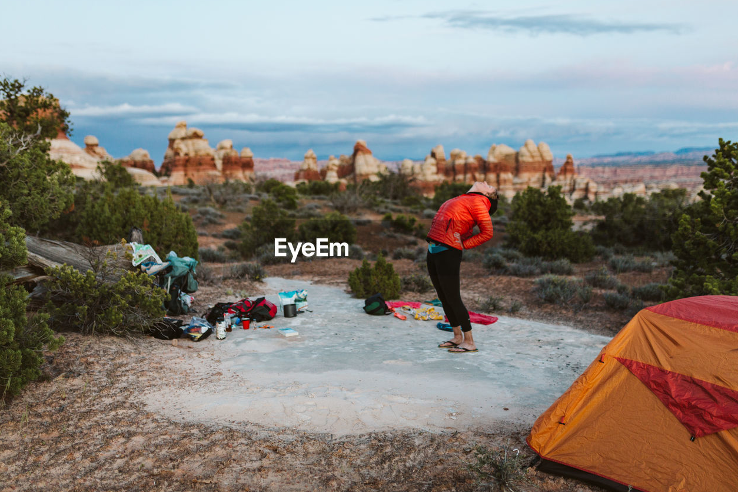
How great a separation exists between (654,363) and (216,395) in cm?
358

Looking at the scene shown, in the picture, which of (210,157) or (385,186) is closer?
(385,186)

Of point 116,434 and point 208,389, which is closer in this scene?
point 116,434

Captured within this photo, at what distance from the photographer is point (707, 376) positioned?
3139 millimetres

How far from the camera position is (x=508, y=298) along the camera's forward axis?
380 inches

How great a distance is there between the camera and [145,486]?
3015mm

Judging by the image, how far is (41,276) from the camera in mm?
5903

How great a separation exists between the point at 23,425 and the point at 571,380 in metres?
4.94

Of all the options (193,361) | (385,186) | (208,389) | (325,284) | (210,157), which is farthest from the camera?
(210,157)

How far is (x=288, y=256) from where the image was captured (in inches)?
594

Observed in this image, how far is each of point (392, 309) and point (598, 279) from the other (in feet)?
16.4

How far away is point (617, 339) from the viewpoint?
3622mm

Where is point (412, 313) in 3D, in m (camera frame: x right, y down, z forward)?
(0.70, 1.08, 7.82)

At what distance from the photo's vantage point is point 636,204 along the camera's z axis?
66.6 feet

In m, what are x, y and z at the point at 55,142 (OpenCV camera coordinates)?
(-32.08, -10.57, 50.20)

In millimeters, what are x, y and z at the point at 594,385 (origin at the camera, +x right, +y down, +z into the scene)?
(1613, 999, 3493)

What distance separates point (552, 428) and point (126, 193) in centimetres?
963

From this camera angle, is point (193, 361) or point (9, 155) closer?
point (193, 361)

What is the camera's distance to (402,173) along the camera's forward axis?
4211 centimetres

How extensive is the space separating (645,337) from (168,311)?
629 cm

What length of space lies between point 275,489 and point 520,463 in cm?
165

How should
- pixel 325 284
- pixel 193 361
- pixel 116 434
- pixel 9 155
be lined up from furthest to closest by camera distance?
pixel 325 284 > pixel 9 155 > pixel 193 361 > pixel 116 434

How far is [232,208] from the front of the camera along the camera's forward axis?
27.1m
